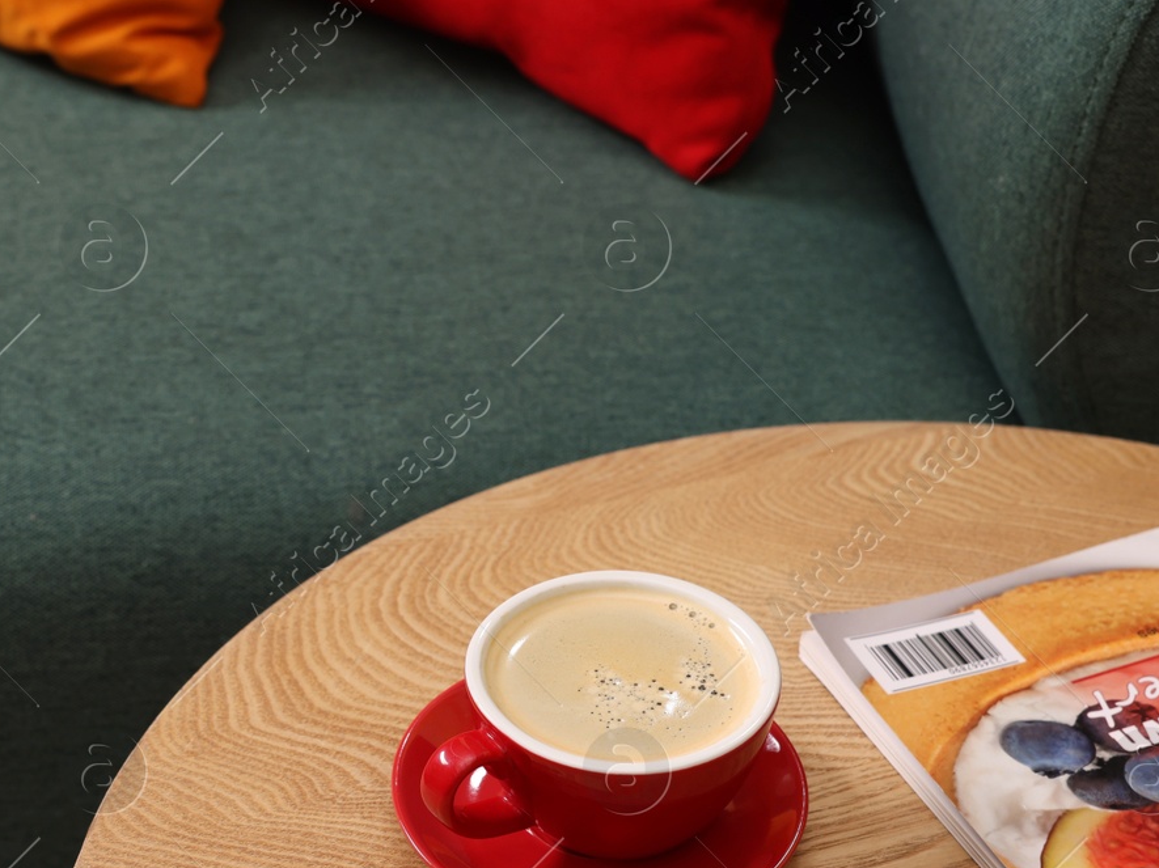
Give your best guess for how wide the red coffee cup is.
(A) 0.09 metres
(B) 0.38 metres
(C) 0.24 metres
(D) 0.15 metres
(A) 0.09 metres
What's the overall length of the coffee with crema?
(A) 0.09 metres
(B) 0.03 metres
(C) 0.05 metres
(A) 0.09 metres
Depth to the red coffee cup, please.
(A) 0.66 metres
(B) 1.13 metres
(A) 0.66 metres
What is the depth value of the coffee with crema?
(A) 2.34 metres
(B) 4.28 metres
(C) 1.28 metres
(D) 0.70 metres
(D) 0.70 metres
